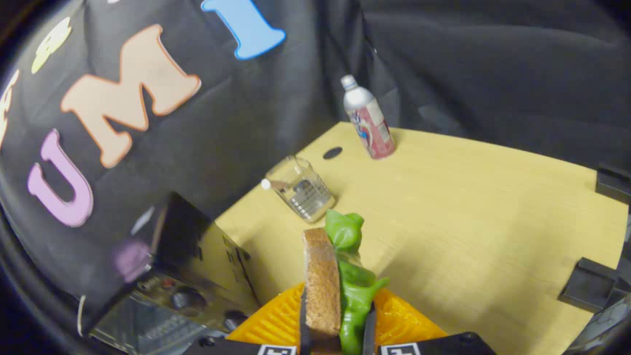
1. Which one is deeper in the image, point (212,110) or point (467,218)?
point (212,110)
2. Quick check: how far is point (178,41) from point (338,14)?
0.552m
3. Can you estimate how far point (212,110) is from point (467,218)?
0.647m
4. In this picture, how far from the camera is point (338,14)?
0.662m
